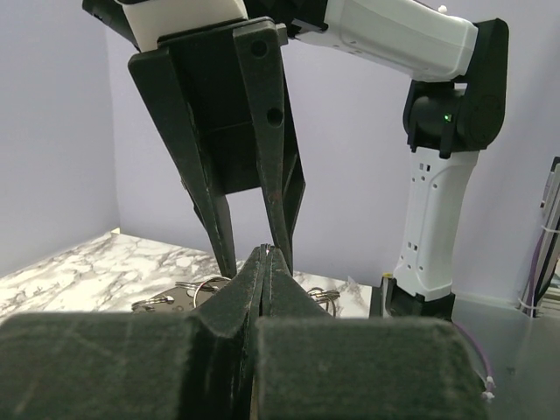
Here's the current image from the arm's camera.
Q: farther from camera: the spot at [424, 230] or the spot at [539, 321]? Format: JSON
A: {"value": "spot at [539, 321]"}
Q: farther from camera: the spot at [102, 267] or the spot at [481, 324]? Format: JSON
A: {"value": "spot at [102, 267]"}
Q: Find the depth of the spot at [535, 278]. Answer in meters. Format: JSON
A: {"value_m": 0.689}
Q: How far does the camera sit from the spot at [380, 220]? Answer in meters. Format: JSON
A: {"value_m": 0.783}
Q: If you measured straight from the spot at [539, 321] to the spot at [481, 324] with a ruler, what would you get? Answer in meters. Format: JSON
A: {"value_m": 0.132}
